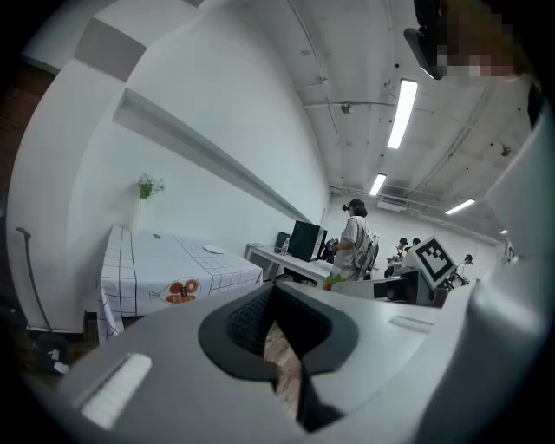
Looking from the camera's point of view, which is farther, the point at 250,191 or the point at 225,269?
the point at 250,191

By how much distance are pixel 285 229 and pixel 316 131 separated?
1.96m

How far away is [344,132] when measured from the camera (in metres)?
2.06

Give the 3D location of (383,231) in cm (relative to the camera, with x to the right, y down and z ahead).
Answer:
(371.2, 43.1, 378.7)

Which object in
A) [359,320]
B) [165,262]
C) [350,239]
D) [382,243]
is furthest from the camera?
[382,243]

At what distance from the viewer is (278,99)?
3.656 ft

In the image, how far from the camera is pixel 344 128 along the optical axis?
1.98 m

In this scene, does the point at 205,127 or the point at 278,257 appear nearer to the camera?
the point at 205,127

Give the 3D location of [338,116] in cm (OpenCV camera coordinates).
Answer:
(105.8, -176.1, 176.7)

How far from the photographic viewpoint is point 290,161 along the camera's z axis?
5.306ft

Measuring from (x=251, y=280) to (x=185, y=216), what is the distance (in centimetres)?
64.9

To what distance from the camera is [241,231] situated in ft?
4.55

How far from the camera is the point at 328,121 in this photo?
1852mm

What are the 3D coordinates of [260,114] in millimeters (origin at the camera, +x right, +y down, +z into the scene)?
(-144, -950, 983)

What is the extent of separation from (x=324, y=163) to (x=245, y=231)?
9.237 ft

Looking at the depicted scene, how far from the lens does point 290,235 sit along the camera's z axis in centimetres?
210.8

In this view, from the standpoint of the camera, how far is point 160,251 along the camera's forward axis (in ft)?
1.70

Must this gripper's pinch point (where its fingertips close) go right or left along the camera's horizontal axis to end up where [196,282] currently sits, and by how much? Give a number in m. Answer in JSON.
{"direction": "left", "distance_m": 0.328}

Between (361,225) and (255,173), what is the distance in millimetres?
1187

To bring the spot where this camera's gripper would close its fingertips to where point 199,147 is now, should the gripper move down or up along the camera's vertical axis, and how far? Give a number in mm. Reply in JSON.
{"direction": "up", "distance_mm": 565}

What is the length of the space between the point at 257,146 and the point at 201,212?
0.74 metres

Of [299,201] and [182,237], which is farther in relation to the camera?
[299,201]

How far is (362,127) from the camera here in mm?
1782

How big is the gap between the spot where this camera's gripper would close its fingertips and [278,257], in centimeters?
133.4

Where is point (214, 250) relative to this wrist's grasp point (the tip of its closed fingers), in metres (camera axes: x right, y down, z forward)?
(-0.438, 0.159, 0.735)

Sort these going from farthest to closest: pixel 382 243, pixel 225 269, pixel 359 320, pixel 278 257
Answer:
pixel 382 243, pixel 278 257, pixel 225 269, pixel 359 320

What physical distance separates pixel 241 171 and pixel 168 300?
1101 millimetres
